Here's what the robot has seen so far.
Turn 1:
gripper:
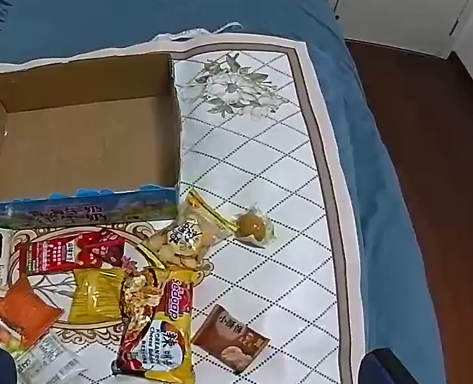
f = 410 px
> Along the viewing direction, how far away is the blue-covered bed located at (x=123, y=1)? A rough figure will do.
It's 115 centimeters away.
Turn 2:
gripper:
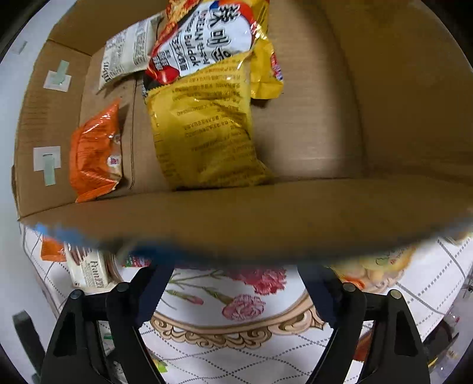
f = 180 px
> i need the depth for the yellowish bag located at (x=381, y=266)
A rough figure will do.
Depth: 12 centimeters.
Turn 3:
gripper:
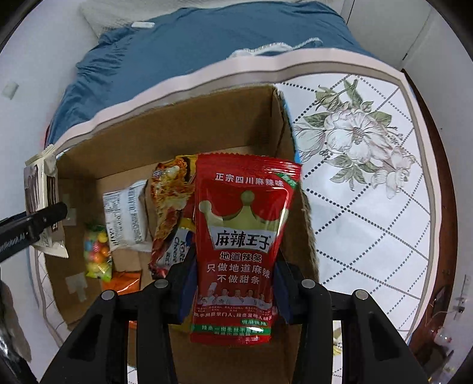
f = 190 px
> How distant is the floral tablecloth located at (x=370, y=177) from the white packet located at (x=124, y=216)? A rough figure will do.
Around 33 centimeters, point to point.
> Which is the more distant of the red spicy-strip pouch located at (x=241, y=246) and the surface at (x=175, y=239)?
My answer is the surface at (x=175, y=239).
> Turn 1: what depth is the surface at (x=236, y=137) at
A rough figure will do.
The surface at (x=236, y=137) sits about 58 centimeters away.
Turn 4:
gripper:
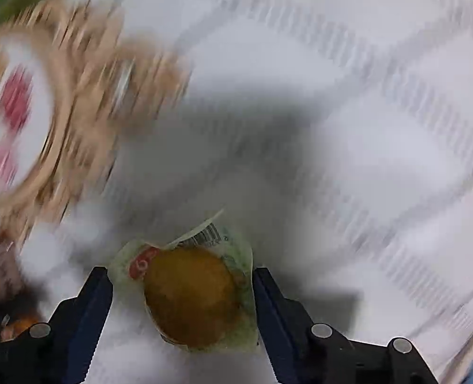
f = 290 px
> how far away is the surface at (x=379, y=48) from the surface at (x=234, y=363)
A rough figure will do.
About 17 centimeters, straight-line.
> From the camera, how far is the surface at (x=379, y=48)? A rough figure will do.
Depth: 11 centimeters.
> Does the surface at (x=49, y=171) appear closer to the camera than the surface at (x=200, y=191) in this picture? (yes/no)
no
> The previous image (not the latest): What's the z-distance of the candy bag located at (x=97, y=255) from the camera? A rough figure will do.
It's about 23 centimeters away.
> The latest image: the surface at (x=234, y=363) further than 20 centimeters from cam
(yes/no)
no
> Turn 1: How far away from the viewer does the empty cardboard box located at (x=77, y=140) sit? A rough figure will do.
Roughly 58 centimeters.
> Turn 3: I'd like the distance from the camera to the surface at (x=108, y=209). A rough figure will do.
Maybe 23 centimeters.
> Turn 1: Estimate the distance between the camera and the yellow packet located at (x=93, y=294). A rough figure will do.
Approximately 48 centimeters.
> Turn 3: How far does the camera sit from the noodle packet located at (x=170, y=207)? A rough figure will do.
Roughly 20 centimeters from the viewpoint.
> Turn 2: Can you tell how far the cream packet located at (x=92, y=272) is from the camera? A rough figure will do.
Approximately 18 centimeters.
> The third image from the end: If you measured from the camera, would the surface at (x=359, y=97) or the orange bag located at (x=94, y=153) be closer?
The surface at (x=359, y=97) is in front.
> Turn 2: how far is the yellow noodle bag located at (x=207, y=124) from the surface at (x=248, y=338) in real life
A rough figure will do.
roughly 22 centimeters
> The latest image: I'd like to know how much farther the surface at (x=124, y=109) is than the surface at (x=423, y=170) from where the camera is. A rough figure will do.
It's 4 centimeters farther away.
